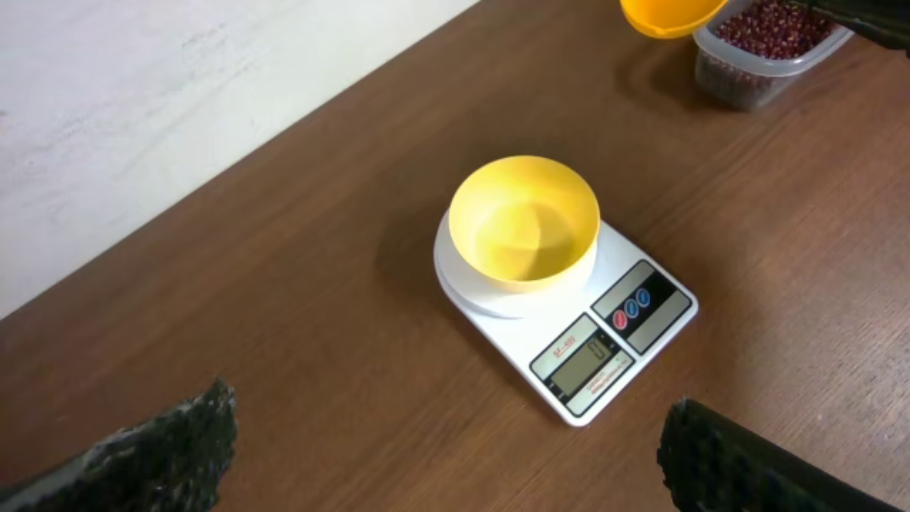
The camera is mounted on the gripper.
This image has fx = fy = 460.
How far are the pincers' tips from the scale located at (626, 320) (cm)? 32.1 cm
